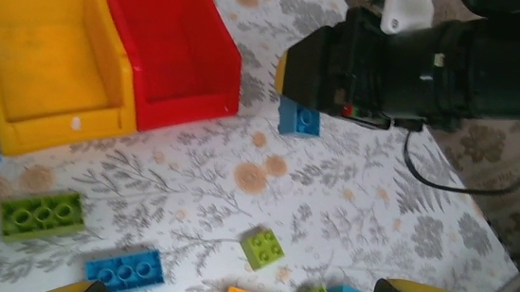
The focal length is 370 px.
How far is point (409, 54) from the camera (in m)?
0.220
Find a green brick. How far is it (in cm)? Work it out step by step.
Location: (43, 215)
Opposite edges: (38, 196), (43, 238)
Span in pixels = sqrt((43 - 38)^2 + (238 - 196)^2) = 42 px
Physical span: about 3.6 cm
Distance from the camera = focal length * physical span / span in pixels = 370 * 3.6 / 42 = 31.7 cm
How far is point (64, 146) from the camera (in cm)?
36.6
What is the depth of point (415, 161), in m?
0.549
